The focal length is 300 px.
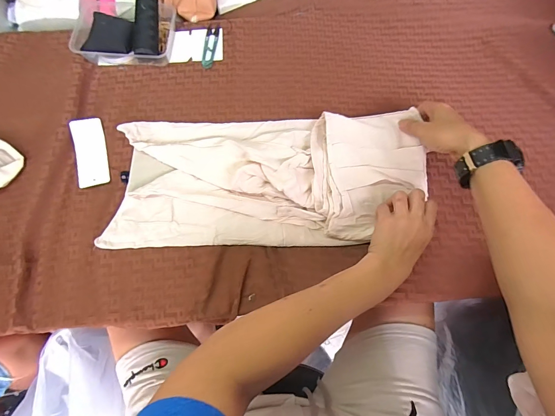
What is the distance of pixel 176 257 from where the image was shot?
44.8cm

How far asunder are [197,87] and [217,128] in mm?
103

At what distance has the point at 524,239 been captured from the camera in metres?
0.30

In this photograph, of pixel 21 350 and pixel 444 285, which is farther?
pixel 21 350

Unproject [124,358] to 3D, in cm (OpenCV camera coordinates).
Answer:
(-25.7, 25.3, 50.3)

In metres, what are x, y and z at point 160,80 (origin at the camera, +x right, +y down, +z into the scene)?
(-0.213, -0.232, 0.544)

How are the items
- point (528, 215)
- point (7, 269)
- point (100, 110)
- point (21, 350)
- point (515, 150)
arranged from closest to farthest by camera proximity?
point (528, 215) → point (515, 150) → point (7, 269) → point (100, 110) → point (21, 350)

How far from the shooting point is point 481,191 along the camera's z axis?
35.3 cm

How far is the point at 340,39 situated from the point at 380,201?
1.100 ft

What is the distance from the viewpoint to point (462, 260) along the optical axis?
449 millimetres

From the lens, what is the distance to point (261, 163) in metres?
0.44

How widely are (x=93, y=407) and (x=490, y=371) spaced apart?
0.68 m

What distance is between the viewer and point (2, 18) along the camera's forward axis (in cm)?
66.5

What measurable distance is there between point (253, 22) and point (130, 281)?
517mm

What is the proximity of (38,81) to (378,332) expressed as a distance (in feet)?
2.47

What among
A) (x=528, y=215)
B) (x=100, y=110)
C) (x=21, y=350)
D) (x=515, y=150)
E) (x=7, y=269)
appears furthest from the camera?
(x=21, y=350)

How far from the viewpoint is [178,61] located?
1.820ft

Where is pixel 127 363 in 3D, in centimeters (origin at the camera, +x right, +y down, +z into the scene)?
(-25.0, 26.0, 49.8)

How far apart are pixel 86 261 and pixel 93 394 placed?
29.4 centimetres

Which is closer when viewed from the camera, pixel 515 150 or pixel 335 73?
pixel 515 150

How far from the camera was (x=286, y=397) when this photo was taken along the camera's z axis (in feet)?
1.52

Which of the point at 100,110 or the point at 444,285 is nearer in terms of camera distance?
the point at 444,285

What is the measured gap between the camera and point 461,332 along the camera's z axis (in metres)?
0.53
